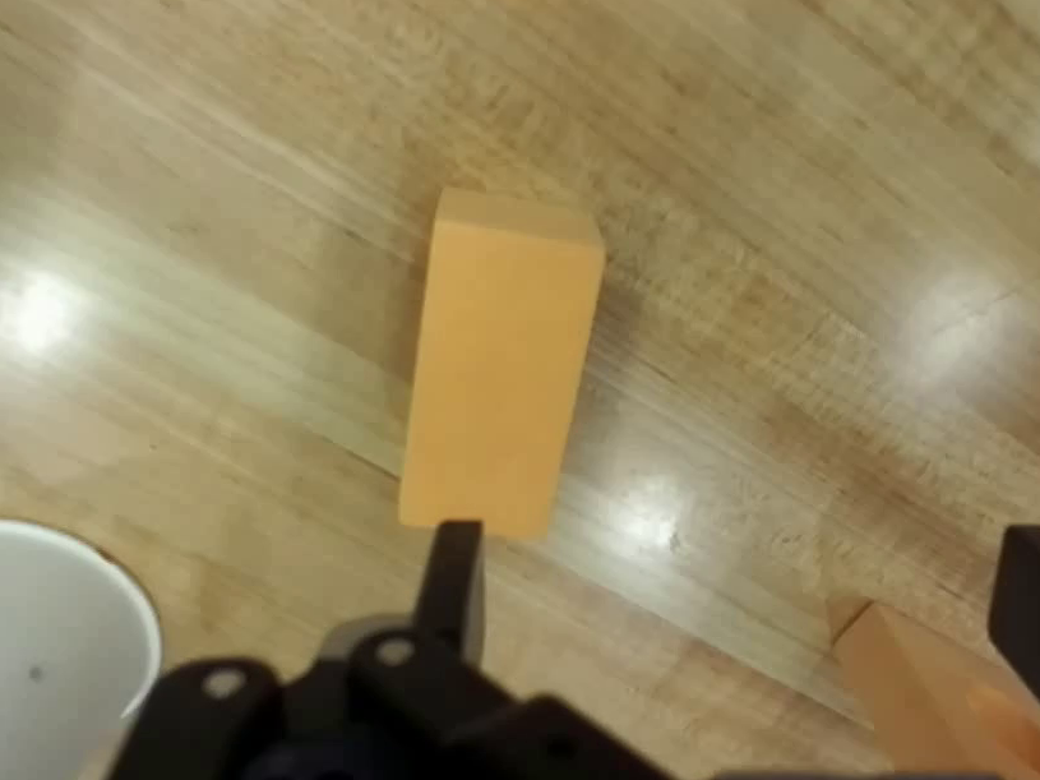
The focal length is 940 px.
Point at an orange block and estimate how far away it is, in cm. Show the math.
Position in the image: (513, 272)
Edges: (417, 355), (579, 376)
Size in the image = sqrt((579 - 417)^2 + (376 - 355)^2) = 163 px
Actual size: about 3.6 cm
Distance from the camera = focal length * actual size / size in the image = 940 * 3.6 / 163 = 20.8 cm
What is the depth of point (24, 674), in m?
0.231
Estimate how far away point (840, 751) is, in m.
0.326
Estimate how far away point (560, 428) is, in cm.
21.4
